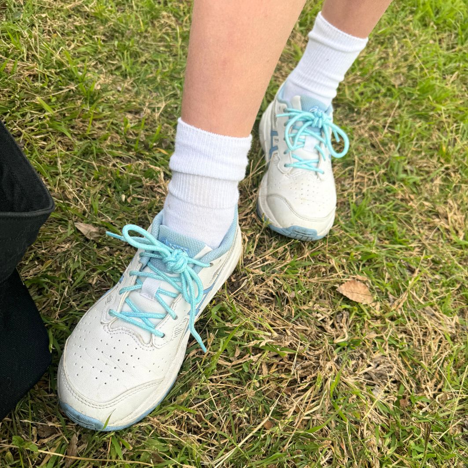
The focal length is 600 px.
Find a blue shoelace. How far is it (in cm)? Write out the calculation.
Location: (177, 282)
Edge pixels: (138, 226), (205, 351)
Size in the image = √((205 - 138)² + (351 - 226)²) = 142 px
True size ≈ 14.2 cm
Distance from the camera = focal length · true size / size in the image = 600 · 14.2 / 142 = 60.0 cm
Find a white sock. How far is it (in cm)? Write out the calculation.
Location: (204, 183)
Edge pixels: (197, 239), (211, 133)
Size in the image = √((211 - 197)² + (239 - 133)²) = 107 px
True size ≈ 10.2 cm
Distance from the camera = focal length · true size / size in the image = 600 · 10.2 / 107 = 57.2 cm
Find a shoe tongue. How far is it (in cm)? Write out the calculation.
Location: (154, 284)
Edge pixels: (135, 332), (180, 234)
Size in the image = √((180 - 135)² + (332 - 234)²) = 108 px
True size ≈ 10.9 cm
Distance from the camera = focal length · true size / size in the image = 600 · 10.9 / 108 = 60.6 cm
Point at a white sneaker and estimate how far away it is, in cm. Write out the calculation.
Location: (141, 326)
Edge pixels: (78, 423), (235, 214)
Size in the image = √((235 - 78)² + (423 - 214)²) = 261 px
True size ≈ 26.1 cm
Distance from the camera = focal length · true size / size in the image = 600 · 26.1 / 261 = 60.0 cm
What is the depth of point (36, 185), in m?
0.535
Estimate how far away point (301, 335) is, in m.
0.697
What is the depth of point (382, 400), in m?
0.679
